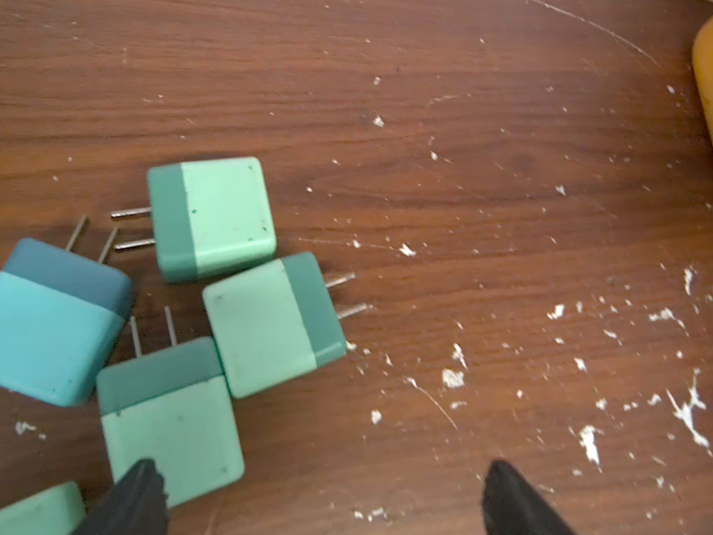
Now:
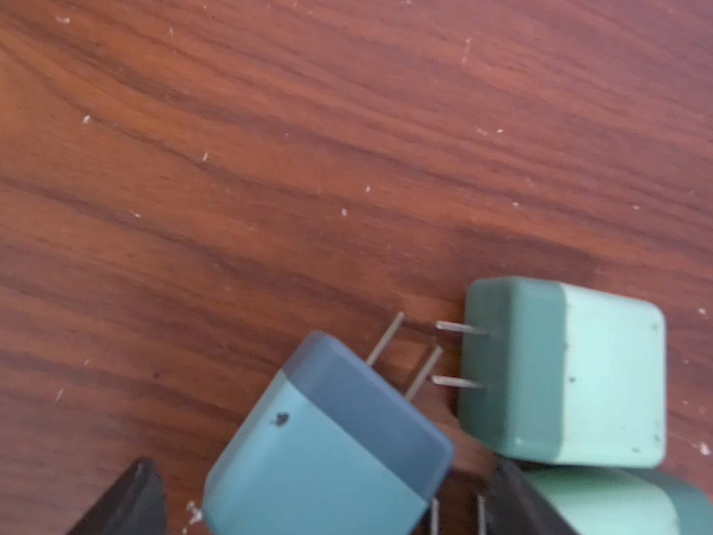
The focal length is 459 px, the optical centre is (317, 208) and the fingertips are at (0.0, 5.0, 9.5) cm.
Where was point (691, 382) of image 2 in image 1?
[337, 206]
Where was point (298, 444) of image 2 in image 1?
[9, 301]
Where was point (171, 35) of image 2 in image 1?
out of view
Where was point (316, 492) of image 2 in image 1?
[26, 324]
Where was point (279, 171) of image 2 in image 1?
[1, 166]
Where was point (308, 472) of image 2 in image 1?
[19, 314]
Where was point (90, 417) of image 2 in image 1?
out of view
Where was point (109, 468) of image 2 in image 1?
out of view
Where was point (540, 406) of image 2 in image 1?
[175, 233]
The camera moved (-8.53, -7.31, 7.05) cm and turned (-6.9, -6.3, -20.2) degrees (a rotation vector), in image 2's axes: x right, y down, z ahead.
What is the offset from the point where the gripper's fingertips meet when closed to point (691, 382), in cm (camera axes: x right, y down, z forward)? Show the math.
Same point in image 1: (337, 206)
Lens distortion: small
Without the rotation = (337, 206) rotated by (6.9, 6.3, 20.2) degrees = (397, 167)
Shift in x = 397 - 691 = -294 px
Pixels from centre = 397 - 317 = 80 px
Depth = (focal length * move right - pixels from centre * move ahead) / shift = (459 * (-8.53) - 80 * 7.05) / (-294) = (-3915.27 - 564) / (-294) = -4479.27 / (-294) = 15.2 cm
Right of the camera: about 12.4 cm
Down from the camera: about 5.3 cm
From the fingertips = (right, down, depth) - fingertips = (12.4, 5.3, 15.2) - (0.0, 5.0, 9.5) = (12.4, 0.3, 5.7) cm
Between the fingers? no
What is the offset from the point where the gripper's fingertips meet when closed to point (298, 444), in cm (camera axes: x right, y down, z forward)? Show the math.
Same point in image 1: (9, 301)
Lens distortion: small
Without the rotation = (9, 301) rotated by (6.9, 6.3, 20.2) degrees = (75, 146)
Shift in y = 146 - 444 = -298 px
Pixels from centre = 146 - 208 = -62 px
Depth = (focal length * move down - pixels from centre * move ahead) / shift = (459 * (-7.31) - (-62) * 7.05) / (-298) = (-3355.29 - (-437.1)) / (-298) = -2918.19 / (-298) = 9.8 cm
Right of the camera: about -0.4 cm
Down from the camera: about 4.7 cm
From the fingertips = (right, down, depth) - fingertips = (-0.4, 4.7, 9.8) - (0.0, 5.0, 9.5) = (-0.4, -0.3, 0.3) cm
Between the fingers? yes
